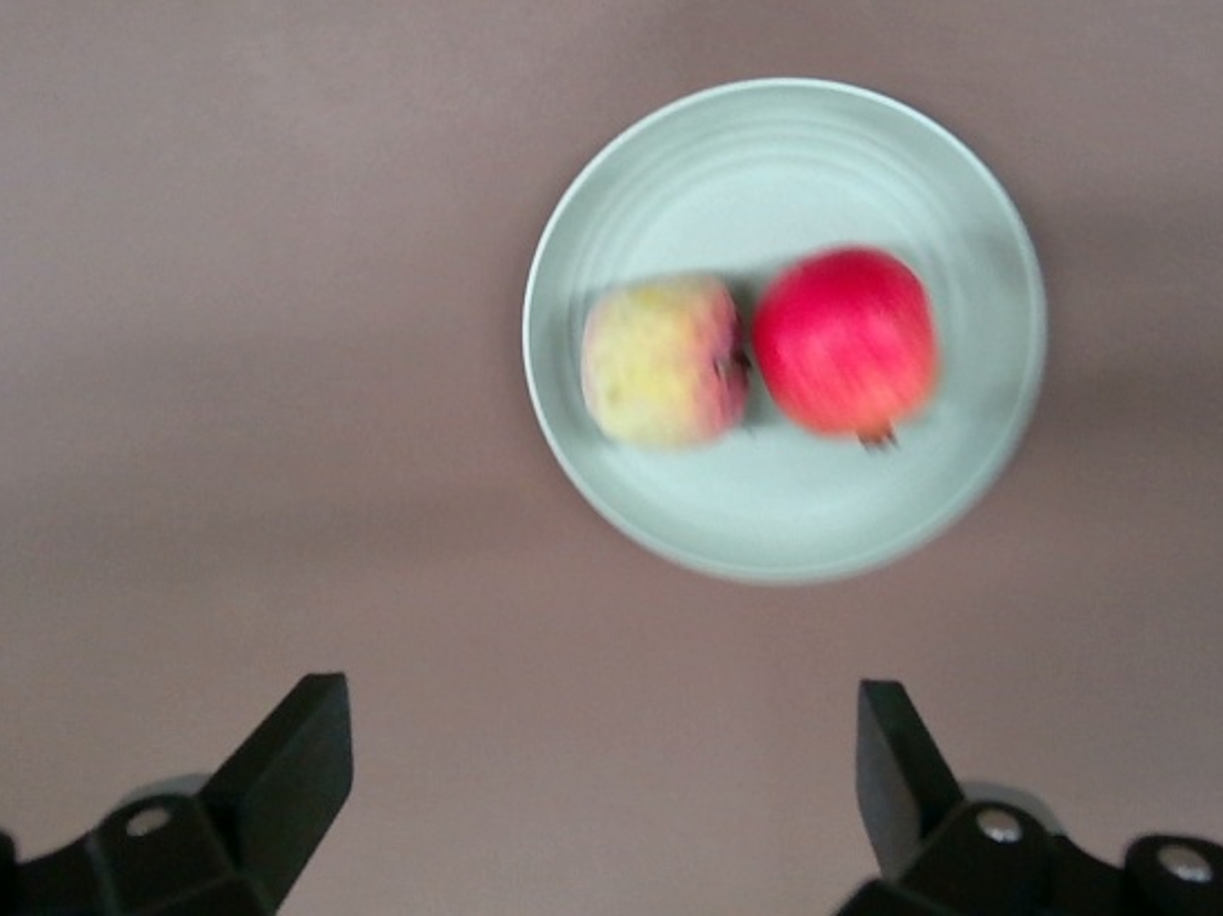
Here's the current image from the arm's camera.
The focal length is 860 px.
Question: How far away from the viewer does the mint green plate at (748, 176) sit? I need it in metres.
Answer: 0.376 metres

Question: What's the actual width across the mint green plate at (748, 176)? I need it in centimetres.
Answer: 22.2 centimetres

